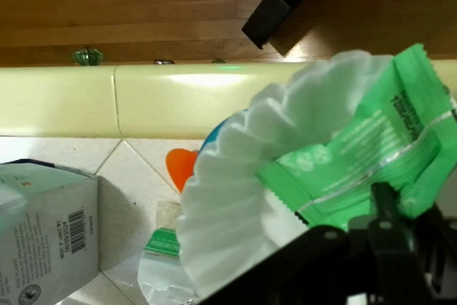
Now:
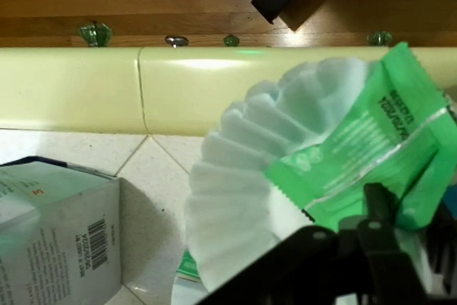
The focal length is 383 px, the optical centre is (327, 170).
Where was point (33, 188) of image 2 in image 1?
[22, 180]
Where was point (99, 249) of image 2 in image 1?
[78, 236]
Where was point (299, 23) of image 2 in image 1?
[288, 48]
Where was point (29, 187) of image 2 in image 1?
[19, 180]
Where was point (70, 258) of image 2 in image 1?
[52, 241]
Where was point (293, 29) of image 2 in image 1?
[283, 54]
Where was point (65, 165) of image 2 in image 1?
[53, 165]
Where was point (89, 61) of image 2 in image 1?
[74, 77]
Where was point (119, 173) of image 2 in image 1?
[98, 172]
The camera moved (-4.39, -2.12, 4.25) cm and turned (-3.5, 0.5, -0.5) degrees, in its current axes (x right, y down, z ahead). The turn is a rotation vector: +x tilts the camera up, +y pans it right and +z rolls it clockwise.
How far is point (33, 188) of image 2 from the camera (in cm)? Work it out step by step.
Match in image 1: (22, 180)
Lens distortion: small
Corrected for the turn = (22, 180) rotated by (3.5, -0.5, 0.5) degrees = (16, 154)
Disparity in y = 154 − 188 = -34 px
Pixels from centre = 154 − 170 = -16 px
Depth = (focal length × move down − pixels from centre × move ahead) / disparity = (383 × (-2.12) − (-16) × 4.25) / (-34) = (-811.96 − (-68)) / (-34) = -743.96 / (-34) = 21.9 cm
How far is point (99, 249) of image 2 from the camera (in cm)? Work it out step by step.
Match in image 1: (78, 236)
Lens distortion: small
Corrected for the turn = (78, 236) rotated by (3.5, -0.5, 0.5) degrees = (75, 210)
Disparity in y = 210 − 249 = -39 px
Pixels from centre = 210 − 170 = 40 px
Depth = (focal length × move down − pixels from centre × move ahead) / disparity = (383 × (-2.12) − 40 × 4.25) / (-39) = (-811.96 − 170) / (-39) = -981.96 / (-39) = 25.2 cm
